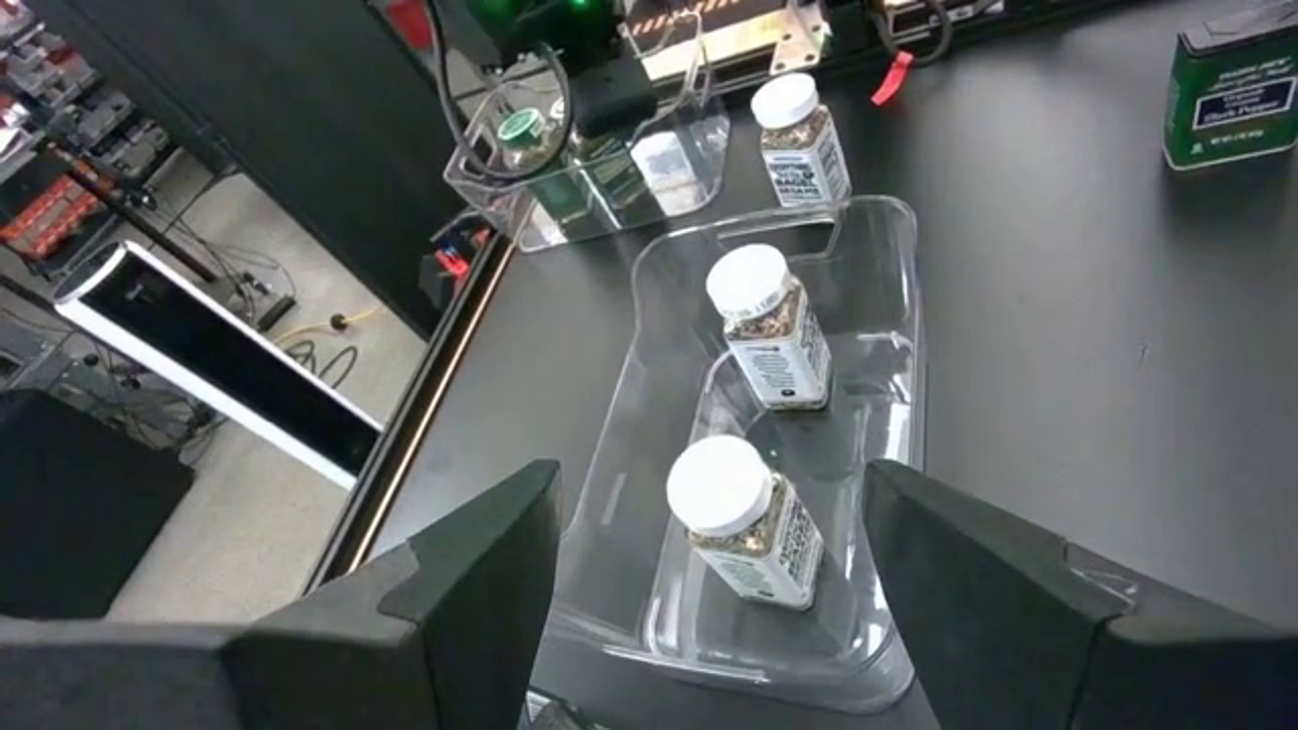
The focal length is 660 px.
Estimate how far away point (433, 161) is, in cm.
183.6
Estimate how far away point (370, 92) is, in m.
1.66
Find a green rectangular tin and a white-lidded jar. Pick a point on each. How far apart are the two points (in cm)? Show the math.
Green rectangular tin: pixel (1232, 94), depth: about 36.1 cm
White-lidded jar: pixel (737, 505), depth: about 27.8 cm
Offset in the image plane: about 35.5 cm
Depth offset = 36.1 - 27.8 = 8.3 cm
Total distance = sqrt(offset in the image plane^2 + depth offset^2) = sqrt(35.5^2 + 8.3^2) = 36.5 cm
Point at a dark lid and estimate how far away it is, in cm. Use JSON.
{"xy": [1201, 41], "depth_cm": 35.0}
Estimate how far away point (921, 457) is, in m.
0.37
